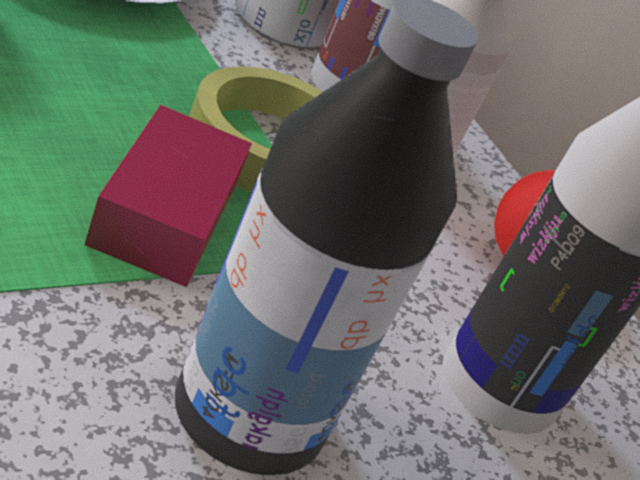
**Question:** Find the depth of the point at x=602, y=281. [inches]
**Answer:** 17.6 in.

**Question:** If I drew a straight line from the block at x=168, y=195 to the point at x=321, y=16, how long would it be, in inches?
**Answer:** 10.2 in.

**Question:** Which is further off, the block at x=168, y=195 or the bottle at x=328, y=249?
**Answer:** The block.

**Question:** What's the depth of the point at x=627, y=184 in this frame, in inches?
**Answer:** 16.7 in.

**Question:** Find the distance between the point at x=91, y=235 and the camera. [inches]
**Answer:** 19.4 in.

**Question:** So how far away from us is the point at x=570, y=158 in this picture, in inches?
**Answer:** 17.6 in.

**Question:** For this photo, is the point at x=269, y=327 or the point at x=321, y=16 closer to the camera?
**Answer:** The point at x=269, y=327.

